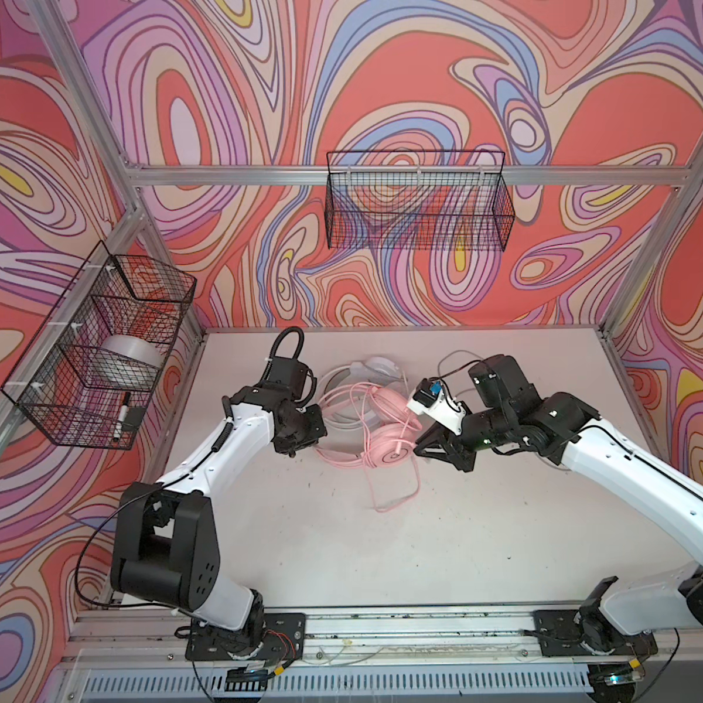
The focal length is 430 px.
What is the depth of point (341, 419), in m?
1.006
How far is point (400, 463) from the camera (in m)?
0.831
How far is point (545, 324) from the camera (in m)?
1.298
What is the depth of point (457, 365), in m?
1.159
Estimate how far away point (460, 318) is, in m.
1.274
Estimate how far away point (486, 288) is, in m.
1.198
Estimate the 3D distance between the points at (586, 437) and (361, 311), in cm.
83.6
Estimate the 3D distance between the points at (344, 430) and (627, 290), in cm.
85.4
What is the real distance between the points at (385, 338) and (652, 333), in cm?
70.4
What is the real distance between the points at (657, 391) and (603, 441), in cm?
70.4
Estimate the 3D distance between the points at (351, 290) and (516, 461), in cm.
62.1
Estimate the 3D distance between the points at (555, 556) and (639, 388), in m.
0.557
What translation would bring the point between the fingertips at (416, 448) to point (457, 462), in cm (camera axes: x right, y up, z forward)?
5.7, -0.9, -6.9
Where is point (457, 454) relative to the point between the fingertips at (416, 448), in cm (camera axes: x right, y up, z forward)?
5.3, 0.9, -9.7
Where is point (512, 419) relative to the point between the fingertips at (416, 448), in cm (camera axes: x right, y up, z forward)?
11.5, 6.8, -16.2
